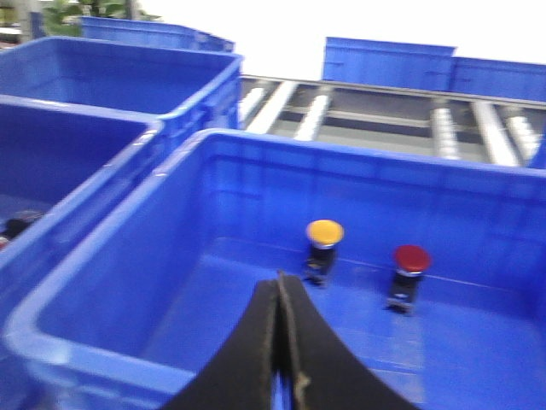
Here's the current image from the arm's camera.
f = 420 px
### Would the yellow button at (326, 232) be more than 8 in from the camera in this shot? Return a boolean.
True

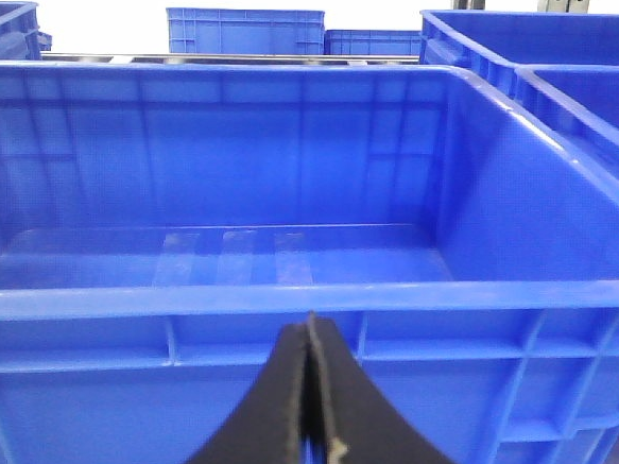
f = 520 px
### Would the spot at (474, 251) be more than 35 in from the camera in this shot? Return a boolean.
False

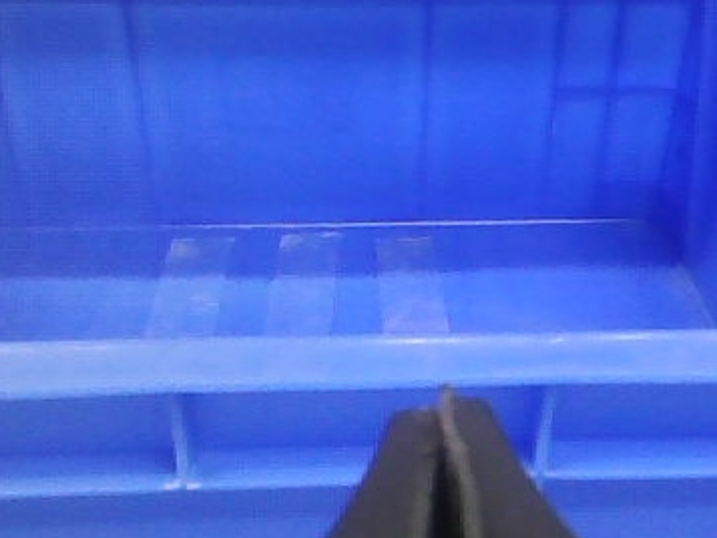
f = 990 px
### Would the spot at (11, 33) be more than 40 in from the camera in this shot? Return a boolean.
False

